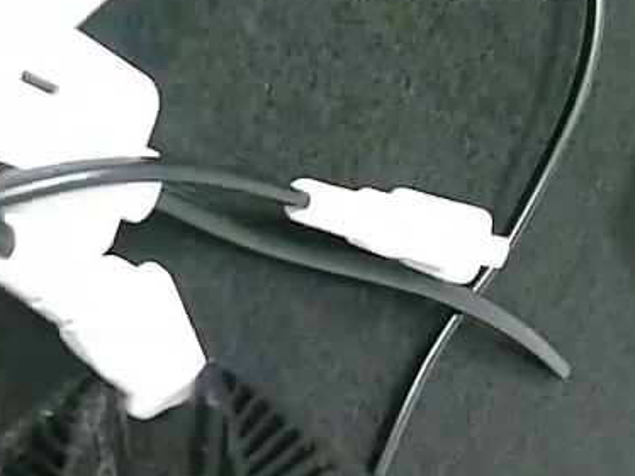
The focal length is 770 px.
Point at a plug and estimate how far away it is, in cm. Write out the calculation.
Pixel: (443, 237)
Endpoints: (389, 257), (408, 188)
Span in pixels = sqrt((408 - 389)**2 + (257 - 188)**2) = 72 px
Real span ~ 1.3 cm
Depth = focal length * real span / span in pixels = 770 * 1.3 / 72 = 13.9 cm
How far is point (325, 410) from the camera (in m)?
0.16
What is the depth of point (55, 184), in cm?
10.0
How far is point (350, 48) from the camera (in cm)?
14.7
